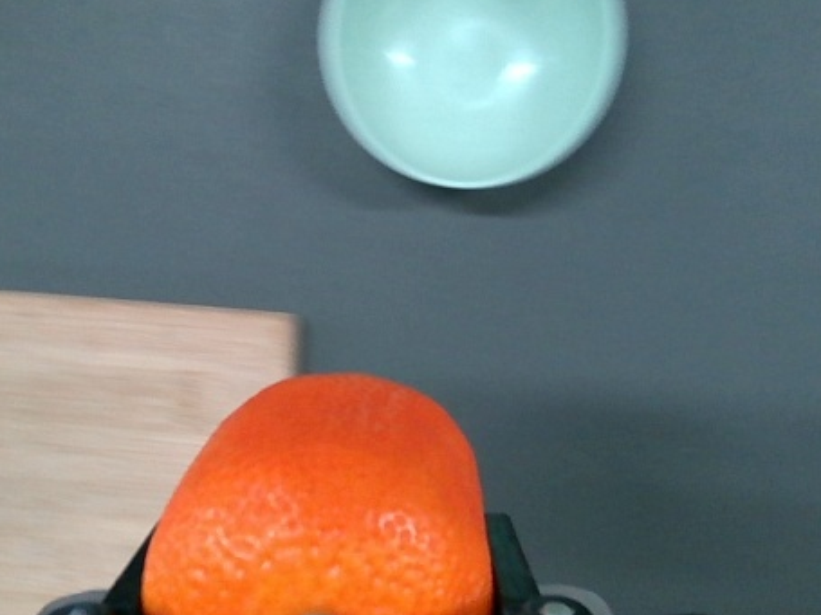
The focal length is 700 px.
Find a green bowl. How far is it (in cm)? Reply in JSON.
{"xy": [473, 26], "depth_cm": 35.9}
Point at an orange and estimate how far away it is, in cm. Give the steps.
Location: (316, 576)
Endpoints: (148, 555), (488, 555)
Apparent size = 488 - 148 = 340 px
True size: about 5.7 cm
Distance = focal length * true size / apparent size = 700 * 5.7 / 340 = 11.7 cm
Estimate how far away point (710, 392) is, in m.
0.397
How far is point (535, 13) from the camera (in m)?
0.347
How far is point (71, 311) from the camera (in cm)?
39.7
